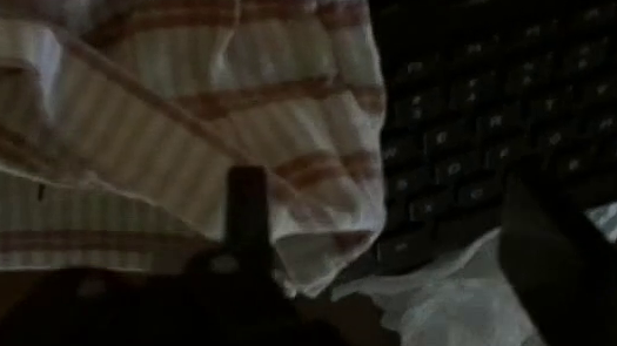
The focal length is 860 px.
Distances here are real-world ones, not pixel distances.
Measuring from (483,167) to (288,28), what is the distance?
0.12 m

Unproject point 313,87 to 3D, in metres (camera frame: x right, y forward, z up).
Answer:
(0.001, 0.244, 0.024)

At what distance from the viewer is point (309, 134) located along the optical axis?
0.791 feet

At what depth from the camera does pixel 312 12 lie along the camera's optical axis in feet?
0.78

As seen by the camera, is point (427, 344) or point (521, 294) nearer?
point (521, 294)

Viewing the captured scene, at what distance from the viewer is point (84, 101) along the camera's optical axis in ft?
0.69

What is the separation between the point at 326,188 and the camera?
241 millimetres

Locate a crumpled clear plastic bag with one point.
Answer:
(467,328)

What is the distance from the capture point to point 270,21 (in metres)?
0.24

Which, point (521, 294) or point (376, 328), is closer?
point (521, 294)

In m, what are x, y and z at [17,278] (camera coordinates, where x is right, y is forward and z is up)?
(-0.114, 0.331, -0.042)

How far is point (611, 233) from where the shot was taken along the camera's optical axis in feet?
1.33

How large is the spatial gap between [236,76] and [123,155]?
0.04m

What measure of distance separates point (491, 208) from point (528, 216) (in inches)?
7.40

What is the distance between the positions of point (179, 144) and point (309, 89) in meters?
0.05

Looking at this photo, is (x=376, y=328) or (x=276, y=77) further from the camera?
(x=376, y=328)

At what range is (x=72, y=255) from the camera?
0.862 ft

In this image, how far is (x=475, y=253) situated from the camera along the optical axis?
376 mm
